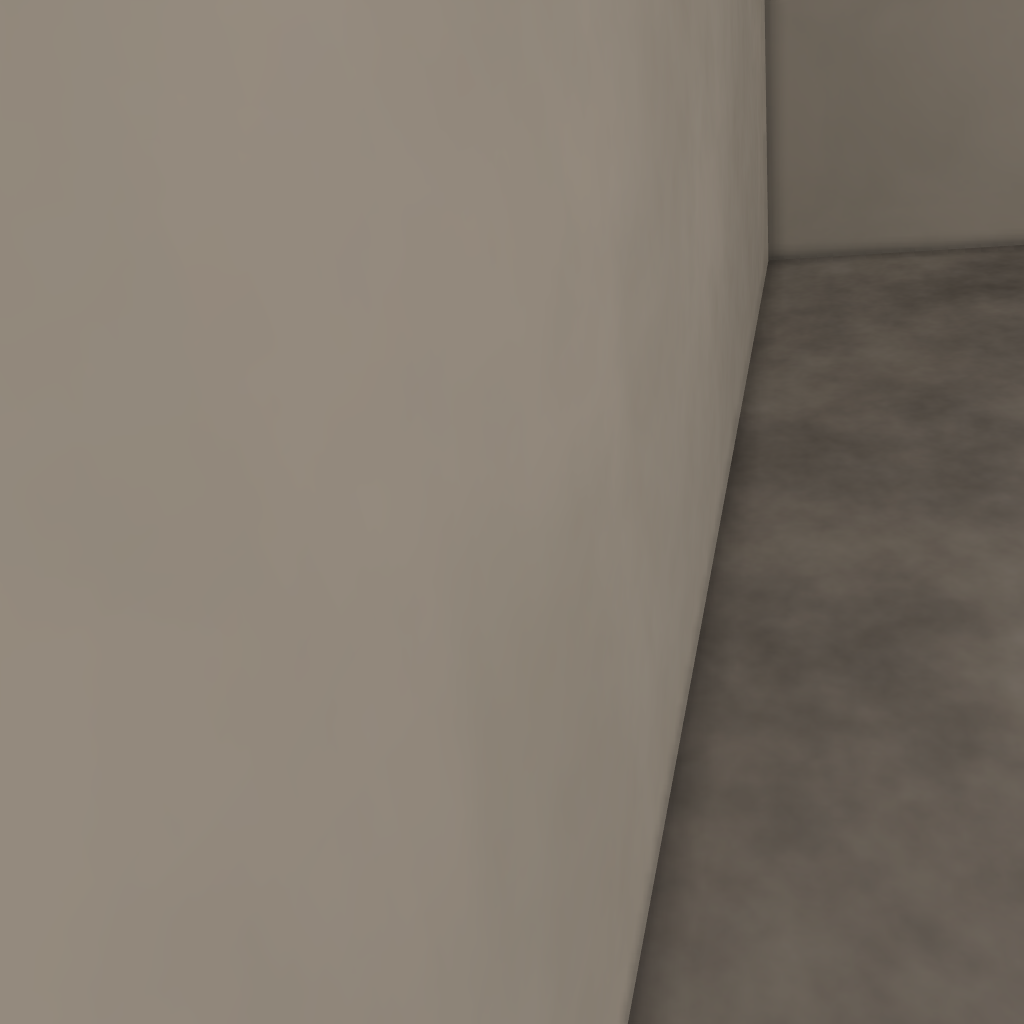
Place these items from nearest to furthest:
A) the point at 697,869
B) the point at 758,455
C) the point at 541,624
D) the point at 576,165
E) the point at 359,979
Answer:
1. the point at 359,979
2. the point at 541,624
3. the point at 576,165
4. the point at 697,869
5. the point at 758,455

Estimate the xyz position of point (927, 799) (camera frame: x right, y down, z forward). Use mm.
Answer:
(384, 266, 881)

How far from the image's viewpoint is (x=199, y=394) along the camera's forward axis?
22.4cm

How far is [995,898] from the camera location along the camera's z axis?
78.8cm

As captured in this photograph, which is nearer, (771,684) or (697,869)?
(697,869)

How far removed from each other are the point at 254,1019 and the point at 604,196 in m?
0.512

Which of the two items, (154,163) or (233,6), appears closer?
(154,163)

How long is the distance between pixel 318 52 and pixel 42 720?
197 mm

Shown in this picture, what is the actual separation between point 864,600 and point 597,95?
74.7 cm

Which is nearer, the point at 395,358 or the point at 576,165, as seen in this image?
the point at 395,358

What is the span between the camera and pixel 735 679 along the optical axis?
3.453 ft

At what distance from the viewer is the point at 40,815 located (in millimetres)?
181

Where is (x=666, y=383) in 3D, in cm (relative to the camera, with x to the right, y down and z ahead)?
(14.0, -11.6, 86.2)

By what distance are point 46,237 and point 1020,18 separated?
213.6 cm

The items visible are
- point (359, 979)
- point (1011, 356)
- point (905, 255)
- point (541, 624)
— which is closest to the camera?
point (359, 979)

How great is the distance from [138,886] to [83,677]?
51 millimetres

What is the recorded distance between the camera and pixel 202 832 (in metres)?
0.228

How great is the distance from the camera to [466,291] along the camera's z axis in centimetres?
38.6

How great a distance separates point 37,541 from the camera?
0.587 feet

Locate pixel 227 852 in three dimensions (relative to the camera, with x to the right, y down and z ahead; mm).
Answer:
(-71, 85, 238)

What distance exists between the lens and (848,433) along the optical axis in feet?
4.817

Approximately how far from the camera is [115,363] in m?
0.198

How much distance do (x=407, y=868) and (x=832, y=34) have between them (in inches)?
79.74
